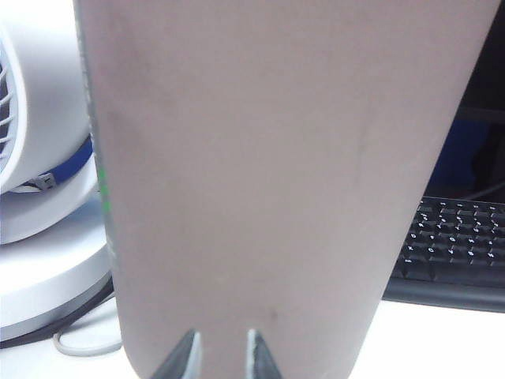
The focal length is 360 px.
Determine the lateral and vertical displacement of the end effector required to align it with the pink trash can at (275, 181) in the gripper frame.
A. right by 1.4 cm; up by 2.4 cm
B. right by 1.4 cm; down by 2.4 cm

A. right by 1.4 cm; up by 2.4 cm

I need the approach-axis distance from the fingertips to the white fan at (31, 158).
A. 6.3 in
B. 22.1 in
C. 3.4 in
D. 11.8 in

A. 6.3 in

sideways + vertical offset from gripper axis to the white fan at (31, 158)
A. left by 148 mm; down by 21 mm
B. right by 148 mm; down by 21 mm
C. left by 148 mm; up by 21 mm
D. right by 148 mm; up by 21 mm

A. left by 148 mm; down by 21 mm

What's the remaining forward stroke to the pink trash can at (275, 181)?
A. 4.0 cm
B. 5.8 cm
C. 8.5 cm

A. 4.0 cm

